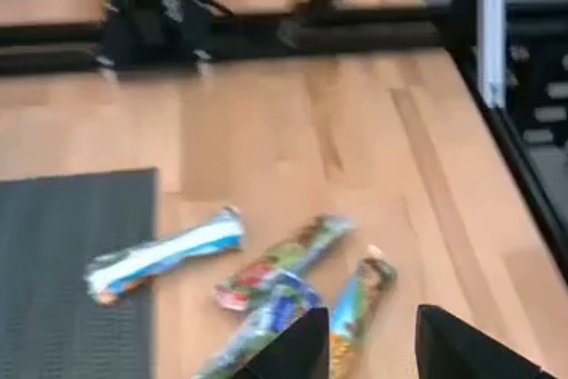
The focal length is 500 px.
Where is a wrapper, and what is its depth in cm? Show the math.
Position in the image: (117, 270)
Edges: (88, 286), (241, 227)
Apparent size = √((241 − 88)² + (286 − 227)²) = 164 px
Physical size ≈ 13.3 cm
Depth = focal length × physical size ÷ apparent size = 500 × 13.3 ÷ 164 = 40.5 cm
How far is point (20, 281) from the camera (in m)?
0.415
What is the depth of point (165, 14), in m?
0.552
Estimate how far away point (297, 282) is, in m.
0.400
